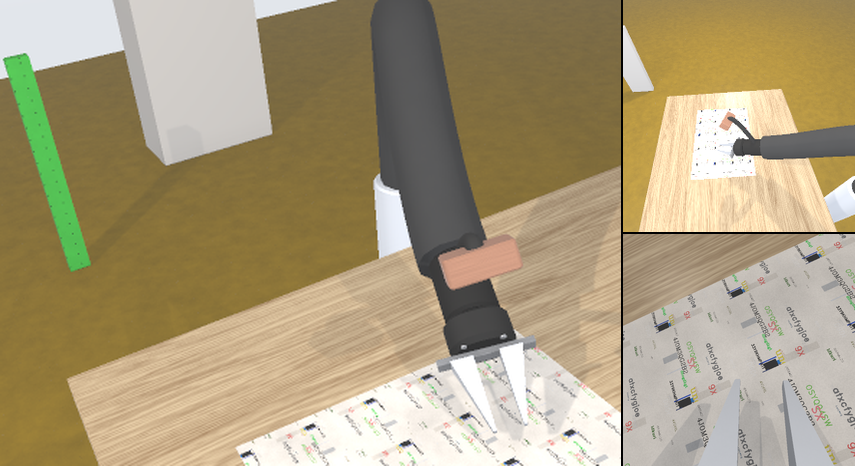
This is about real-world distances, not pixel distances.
* **Euclidean the spot at pixel (740, 269)–the spot at pixel (827, 332):** 0.080 metres
* **dist the spot at pixel (804, 280) to the spot at pixel (682, 383):** 0.110 metres
* **the spot at pixel (688, 402) depth from viewpoint:** 0.156 metres
